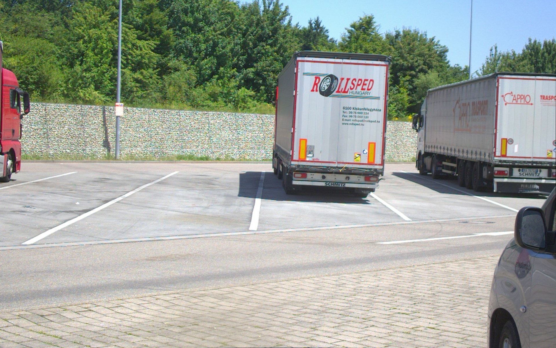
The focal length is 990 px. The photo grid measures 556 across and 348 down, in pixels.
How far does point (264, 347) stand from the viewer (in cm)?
714

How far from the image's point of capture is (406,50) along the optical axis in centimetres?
7231

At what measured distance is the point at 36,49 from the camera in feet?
163

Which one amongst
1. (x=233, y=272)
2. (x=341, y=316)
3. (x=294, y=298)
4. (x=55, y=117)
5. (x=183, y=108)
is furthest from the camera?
(x=183, y=108)

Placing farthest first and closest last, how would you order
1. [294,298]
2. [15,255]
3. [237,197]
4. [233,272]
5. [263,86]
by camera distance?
[263,86]
[237,197]
[15,255]
[233,272]
[294,298]

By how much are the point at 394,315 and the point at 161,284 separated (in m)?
3.21

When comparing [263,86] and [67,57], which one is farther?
[263,86]

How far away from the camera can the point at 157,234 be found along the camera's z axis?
57.8ft

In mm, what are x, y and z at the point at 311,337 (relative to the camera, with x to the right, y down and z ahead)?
(269, 1269, 7594)

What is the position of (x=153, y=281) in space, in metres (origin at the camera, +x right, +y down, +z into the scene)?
(-1.38, 1.24, 11.17)

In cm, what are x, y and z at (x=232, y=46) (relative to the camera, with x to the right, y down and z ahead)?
(-251, -716, 5781)

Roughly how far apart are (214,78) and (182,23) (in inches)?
142

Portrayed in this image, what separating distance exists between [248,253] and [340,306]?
573 centimetres

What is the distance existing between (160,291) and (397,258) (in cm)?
460

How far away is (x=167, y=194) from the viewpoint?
27.0 metres

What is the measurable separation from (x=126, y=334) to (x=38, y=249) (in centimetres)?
798

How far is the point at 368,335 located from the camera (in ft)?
25.3

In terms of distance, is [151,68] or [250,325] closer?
[250,325]

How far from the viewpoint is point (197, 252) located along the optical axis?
14.7 m

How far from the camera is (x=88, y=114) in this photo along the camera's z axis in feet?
156

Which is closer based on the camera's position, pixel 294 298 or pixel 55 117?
pixel 294 298

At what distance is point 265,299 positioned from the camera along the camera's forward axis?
9210 mm

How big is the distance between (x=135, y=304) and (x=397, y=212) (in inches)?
640
